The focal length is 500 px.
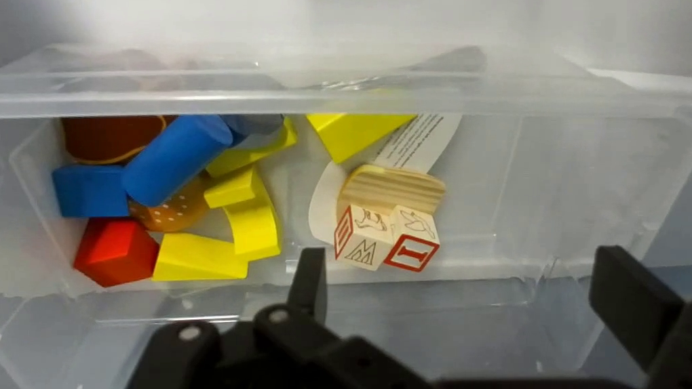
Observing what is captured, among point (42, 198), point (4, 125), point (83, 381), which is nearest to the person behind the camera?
point (4, 125)

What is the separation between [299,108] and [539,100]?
0.297ft

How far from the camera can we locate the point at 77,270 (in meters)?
0.31

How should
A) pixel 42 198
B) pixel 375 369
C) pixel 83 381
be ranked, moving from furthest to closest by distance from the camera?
pixel 83 381
pixel 42 198
pixel 375 369

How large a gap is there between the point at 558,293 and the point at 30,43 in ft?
1.39

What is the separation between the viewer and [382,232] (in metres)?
0.33

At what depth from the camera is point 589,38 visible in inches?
11.81

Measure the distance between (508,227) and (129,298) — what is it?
0.30m

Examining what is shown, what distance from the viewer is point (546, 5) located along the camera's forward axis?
28.4 centimetres

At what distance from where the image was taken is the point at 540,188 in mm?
376

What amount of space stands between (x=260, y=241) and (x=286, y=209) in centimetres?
3.5

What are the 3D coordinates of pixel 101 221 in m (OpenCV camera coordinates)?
(-0.153, 0.017, 0.320)

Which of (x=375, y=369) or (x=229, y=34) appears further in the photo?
(x=229, y=34)

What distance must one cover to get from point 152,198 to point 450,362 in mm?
230

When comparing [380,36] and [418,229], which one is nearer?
[380,36]

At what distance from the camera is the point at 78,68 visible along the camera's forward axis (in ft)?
0.83

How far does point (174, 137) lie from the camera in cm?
26.9

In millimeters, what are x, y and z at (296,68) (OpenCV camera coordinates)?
(-28, -73, 290)

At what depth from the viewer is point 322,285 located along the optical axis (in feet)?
0.47

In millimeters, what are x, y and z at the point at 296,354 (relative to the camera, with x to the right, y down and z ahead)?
(-10, 32, 100)

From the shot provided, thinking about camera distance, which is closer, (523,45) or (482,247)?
(523,45)

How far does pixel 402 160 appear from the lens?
33.1 cm

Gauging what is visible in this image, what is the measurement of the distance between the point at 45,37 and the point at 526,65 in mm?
269
